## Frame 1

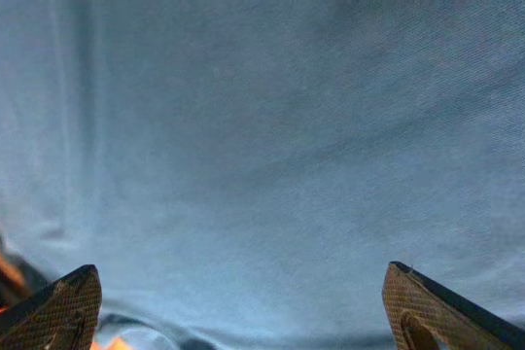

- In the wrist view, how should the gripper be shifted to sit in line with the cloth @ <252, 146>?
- Right by 0.7 centimeters, up by 0.6 centimeters
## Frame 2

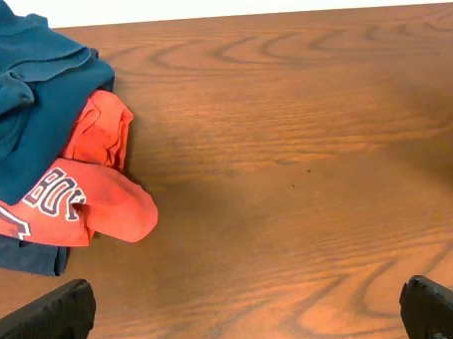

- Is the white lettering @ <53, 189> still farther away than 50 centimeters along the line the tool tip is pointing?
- No
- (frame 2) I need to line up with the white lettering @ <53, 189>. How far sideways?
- Left by 18.2 centimeters
